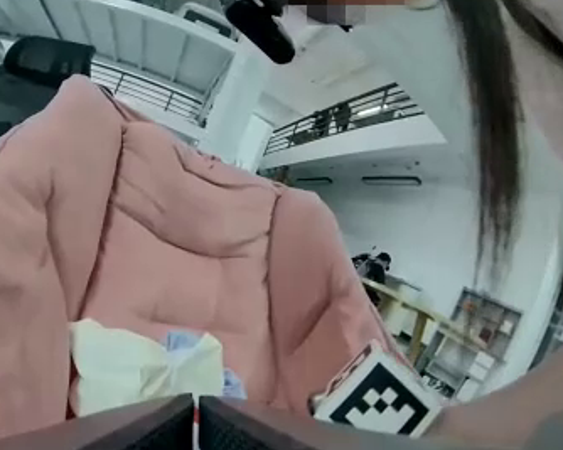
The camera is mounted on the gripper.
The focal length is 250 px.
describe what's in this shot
A low, tilted view of a pink padded chair with crumpled pale yellow and blue items on it, inside a white two-level room with railings.
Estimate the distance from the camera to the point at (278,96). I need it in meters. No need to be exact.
7.28 metres
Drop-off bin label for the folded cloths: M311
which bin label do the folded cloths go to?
M311
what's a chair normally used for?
Sitting on
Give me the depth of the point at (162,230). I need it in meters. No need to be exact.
0.40 metres
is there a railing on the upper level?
Yes, there is
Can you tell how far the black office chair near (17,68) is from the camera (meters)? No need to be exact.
0.52 metres
